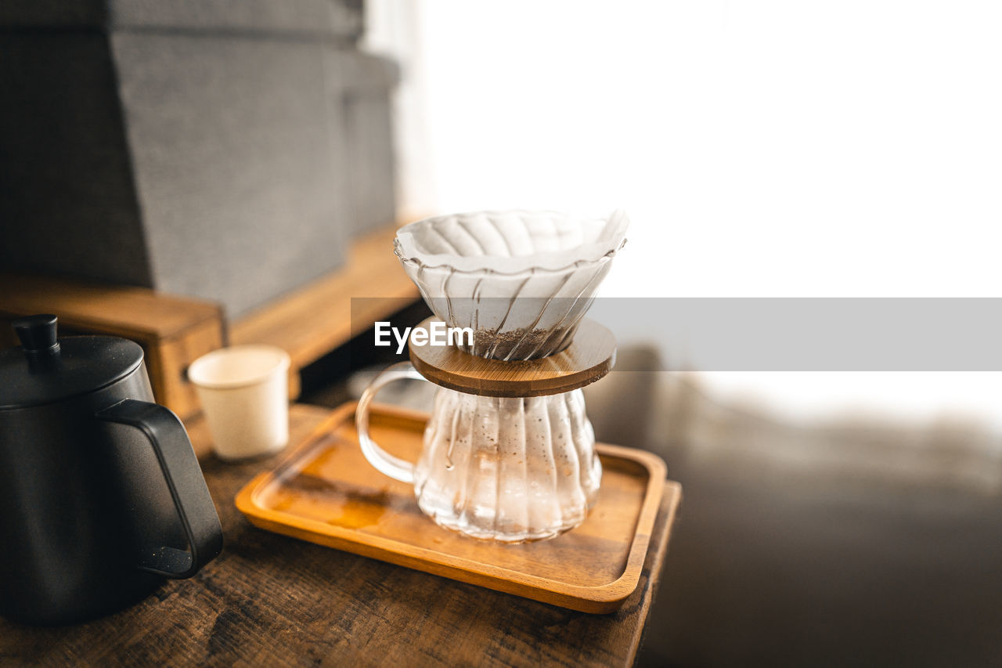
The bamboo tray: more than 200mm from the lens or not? yep
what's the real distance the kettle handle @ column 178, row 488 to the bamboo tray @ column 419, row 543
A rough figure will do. about 127mm
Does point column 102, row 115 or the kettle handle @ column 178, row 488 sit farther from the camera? point column 102, row 115
